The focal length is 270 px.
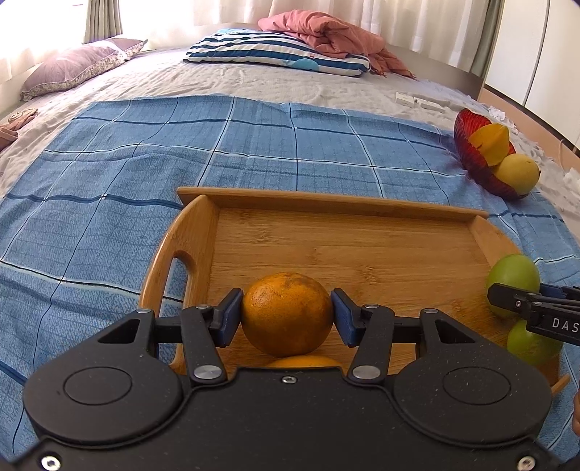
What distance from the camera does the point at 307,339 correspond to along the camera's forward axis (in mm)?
122

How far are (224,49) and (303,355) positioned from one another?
1.010 meters

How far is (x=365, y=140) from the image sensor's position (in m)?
0.423

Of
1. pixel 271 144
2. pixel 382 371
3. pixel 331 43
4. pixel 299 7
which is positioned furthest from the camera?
pixel 299 7

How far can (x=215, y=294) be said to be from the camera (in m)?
0.190

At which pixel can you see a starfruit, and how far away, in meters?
(489, 141), 0.393 meters

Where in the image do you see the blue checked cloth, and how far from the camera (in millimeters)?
(253, 145), 355 millimeters

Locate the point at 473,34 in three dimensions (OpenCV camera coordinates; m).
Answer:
(1.179, -1.236, 1.068)

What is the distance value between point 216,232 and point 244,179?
9.4 cm

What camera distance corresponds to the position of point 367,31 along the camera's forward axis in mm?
1153

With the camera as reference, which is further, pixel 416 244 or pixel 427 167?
pixel 427 167

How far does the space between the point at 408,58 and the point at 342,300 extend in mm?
1694

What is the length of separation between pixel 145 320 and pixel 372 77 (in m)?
1.131

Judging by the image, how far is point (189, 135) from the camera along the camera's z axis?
0.362m

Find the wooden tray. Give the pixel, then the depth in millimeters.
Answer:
(326, 204), 263 millimeters

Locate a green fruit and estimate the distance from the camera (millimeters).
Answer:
(512, 277), 173 millimeters

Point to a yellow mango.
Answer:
(516,173)

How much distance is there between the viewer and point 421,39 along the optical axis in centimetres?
115.9

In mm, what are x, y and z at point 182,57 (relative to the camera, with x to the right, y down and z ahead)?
(-458, -739, 933)

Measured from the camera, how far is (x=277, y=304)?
12.1cm

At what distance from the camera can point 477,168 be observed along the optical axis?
1.279ft

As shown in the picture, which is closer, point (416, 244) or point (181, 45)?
point (416, 244)
